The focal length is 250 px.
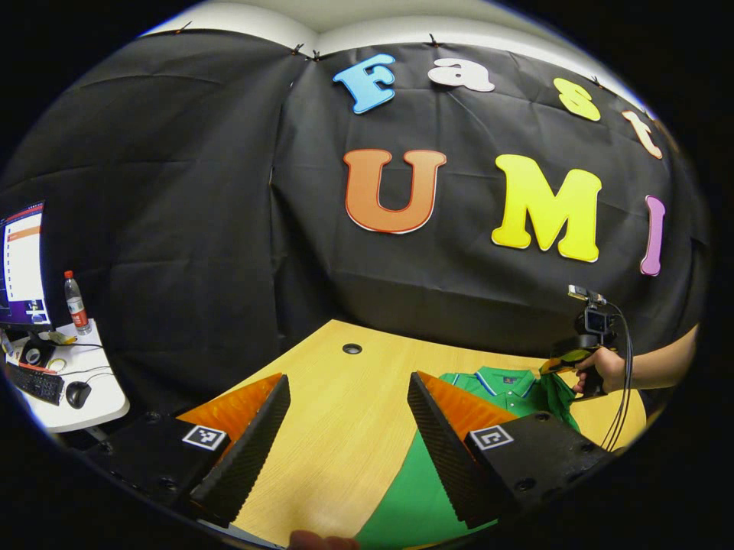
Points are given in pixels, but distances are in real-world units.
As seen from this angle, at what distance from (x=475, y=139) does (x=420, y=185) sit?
235 mm

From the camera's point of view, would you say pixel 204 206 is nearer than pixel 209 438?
No

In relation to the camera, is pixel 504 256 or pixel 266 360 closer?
pixel 504 256

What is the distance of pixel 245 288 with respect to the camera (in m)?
0.717

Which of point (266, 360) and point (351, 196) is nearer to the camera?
point (351, 196)

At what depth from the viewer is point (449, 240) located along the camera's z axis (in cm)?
61.7

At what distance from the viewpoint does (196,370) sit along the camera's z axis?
0.625 m

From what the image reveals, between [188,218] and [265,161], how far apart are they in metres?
0.322

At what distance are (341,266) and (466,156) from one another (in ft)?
1.712

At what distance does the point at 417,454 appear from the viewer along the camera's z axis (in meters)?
0.278

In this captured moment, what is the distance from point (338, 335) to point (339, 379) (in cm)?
20.6

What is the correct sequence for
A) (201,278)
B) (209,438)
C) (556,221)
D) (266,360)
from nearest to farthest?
(209,438) < (556,221) < (201,278) < (266,360)

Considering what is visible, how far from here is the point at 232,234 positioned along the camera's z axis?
0.647 meters

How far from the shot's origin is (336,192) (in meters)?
0.699

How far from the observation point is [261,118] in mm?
593

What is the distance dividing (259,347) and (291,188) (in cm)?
63.5

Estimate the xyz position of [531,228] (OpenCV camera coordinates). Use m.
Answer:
(0.428, -0.141, 0.524)

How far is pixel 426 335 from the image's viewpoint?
2.275ft

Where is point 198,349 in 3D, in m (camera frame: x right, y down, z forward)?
(-0.545, 0.273, 0.623)

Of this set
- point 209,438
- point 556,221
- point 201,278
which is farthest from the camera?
point 201,278

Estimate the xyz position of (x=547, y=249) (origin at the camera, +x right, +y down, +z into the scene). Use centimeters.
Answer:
(48.0, -8.0, 51.6)

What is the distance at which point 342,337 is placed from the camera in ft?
2.196

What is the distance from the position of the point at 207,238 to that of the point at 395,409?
68.6 centimetres
